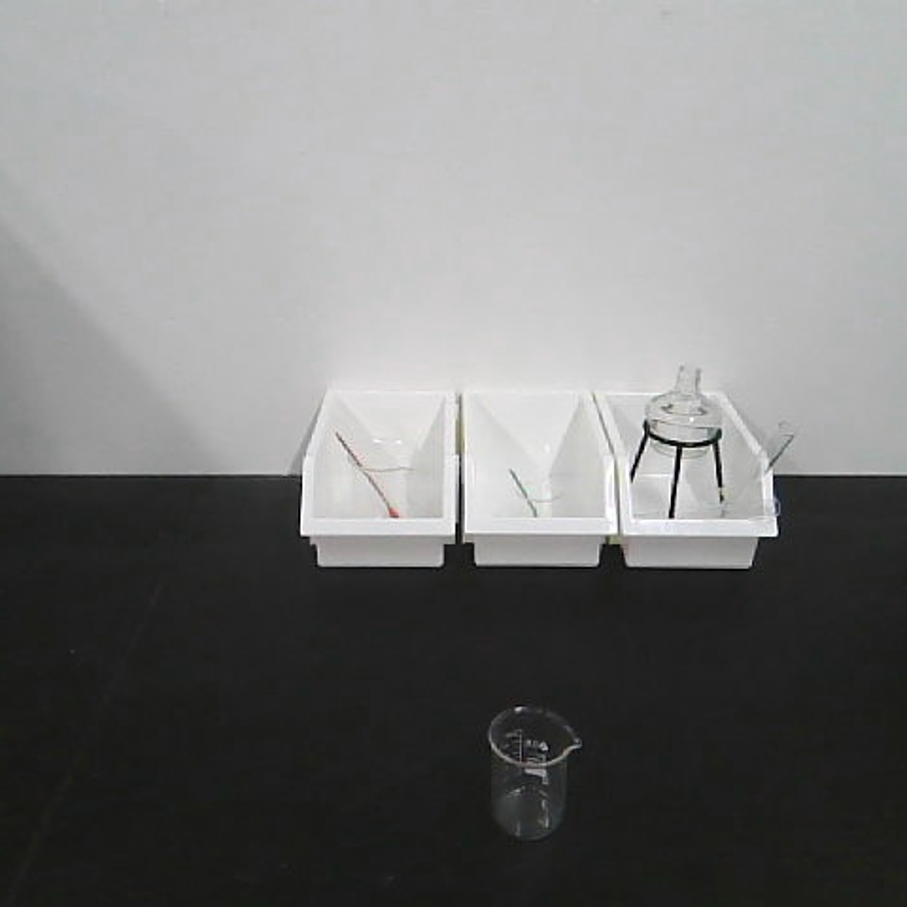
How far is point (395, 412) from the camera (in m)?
1.105
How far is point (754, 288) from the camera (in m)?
1.063
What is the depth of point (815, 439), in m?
1.143
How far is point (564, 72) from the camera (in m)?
0.967
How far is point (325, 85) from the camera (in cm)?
97.0
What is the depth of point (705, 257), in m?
1.044
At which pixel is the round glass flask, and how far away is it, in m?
(684, 424), 0.967 m
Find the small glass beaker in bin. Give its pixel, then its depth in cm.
(388, 456), 111.4 cm
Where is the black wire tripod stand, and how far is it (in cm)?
(713, 441), 104.5 cm
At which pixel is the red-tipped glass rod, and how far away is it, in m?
(390, 507), 1.063 m
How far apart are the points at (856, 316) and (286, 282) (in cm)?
65.9
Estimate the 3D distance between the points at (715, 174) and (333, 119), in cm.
41.6
